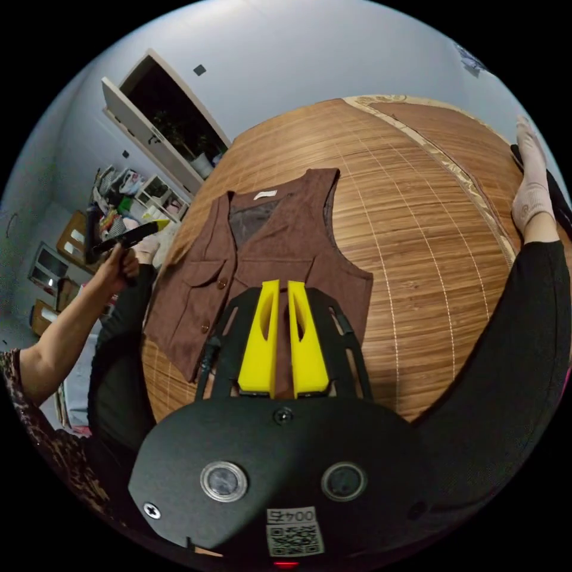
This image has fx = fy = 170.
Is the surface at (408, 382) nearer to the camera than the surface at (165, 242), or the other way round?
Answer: the surface at (408, 382)
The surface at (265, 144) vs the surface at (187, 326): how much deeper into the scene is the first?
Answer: 12.8 inches
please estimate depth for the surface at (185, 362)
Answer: 11.2 inches
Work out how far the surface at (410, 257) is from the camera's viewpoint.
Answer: 8.1 inches
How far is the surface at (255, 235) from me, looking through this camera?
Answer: 13.3 inches
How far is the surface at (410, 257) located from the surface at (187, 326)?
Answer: 17.1 inches
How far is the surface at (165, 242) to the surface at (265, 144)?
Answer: 29.2 inches
